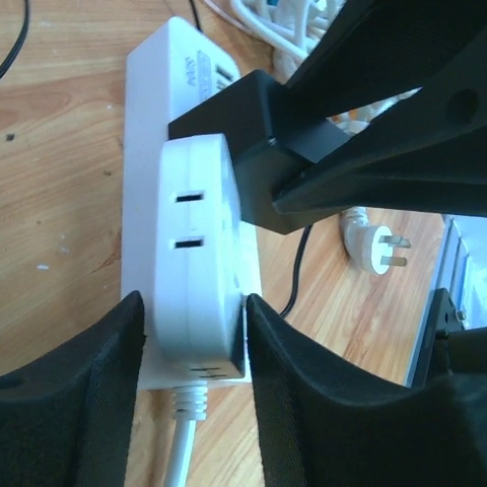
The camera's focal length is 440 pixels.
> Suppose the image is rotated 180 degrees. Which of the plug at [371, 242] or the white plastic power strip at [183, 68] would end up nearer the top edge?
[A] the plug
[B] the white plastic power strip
[A]
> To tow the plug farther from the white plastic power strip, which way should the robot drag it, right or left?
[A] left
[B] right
[B]
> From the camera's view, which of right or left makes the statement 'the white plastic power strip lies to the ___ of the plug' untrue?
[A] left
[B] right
[B]
